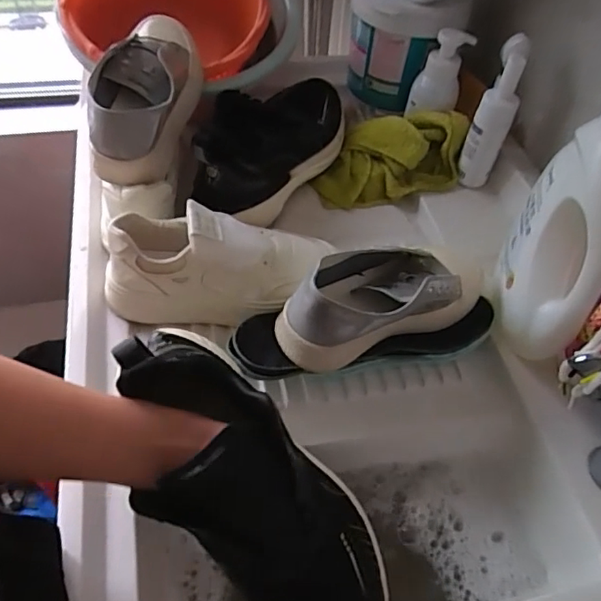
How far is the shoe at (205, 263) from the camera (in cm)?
56.9
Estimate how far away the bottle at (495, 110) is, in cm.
70.5
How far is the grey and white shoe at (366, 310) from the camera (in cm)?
54.3
